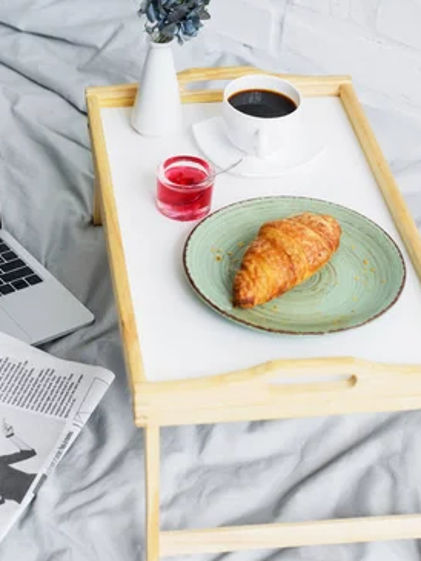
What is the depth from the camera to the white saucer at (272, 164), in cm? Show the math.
Opposite edges: (192, 135), (324, 147)
True size across the line of sight ≈ 15.3 cm
Size in pixels = √((324 − 192)² + (147 − 135)²) = 133 px
Focal length ≈ 1150 px
Distance = focal length × true size ÷ size in pixels = 1150 × 15.3 ÷ 133 = 132.3 cm
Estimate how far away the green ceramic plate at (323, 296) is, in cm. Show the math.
Opposite edges: (182, 264), (406, 264)
True size across the line of sight ≈ 22.4 cm
Size in pixels = 406 − 182 = 224 px
Distance = focal length × true size ÷ size in pixels = 1150 × 22.4 ÷ 224 = 115.0 cm
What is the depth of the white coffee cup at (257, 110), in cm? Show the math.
Opposite edges: (261, 74), (261, 158)
True size across the line of sight ≈ 9.5 cm
Size in pixels = 158 − 74 = 84 px
Distance = focal length × true size ÷ size in pixels = 1150 × 9.5 ÷ 84 = 130.1 cm
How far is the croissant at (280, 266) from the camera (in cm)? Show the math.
Opposite edges: (232, 290), (341, 229)
True size across the line of sight ≈ 12.1 cm
Size in pixels = √((341 − 232)² + (290 − 229)²) = 125 px
Distance = focal length × true size ÷ size in pixels = 1150 × 12.1 ÷ 125 = 111.3 cm
